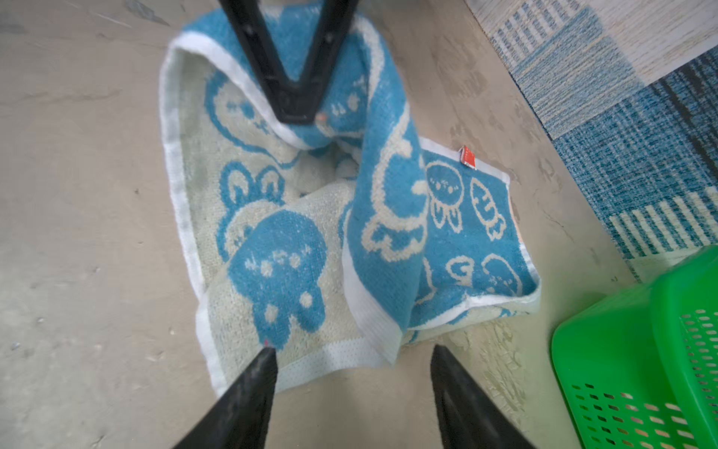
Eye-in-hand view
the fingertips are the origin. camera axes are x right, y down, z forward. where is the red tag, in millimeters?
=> (121, -111, 175)
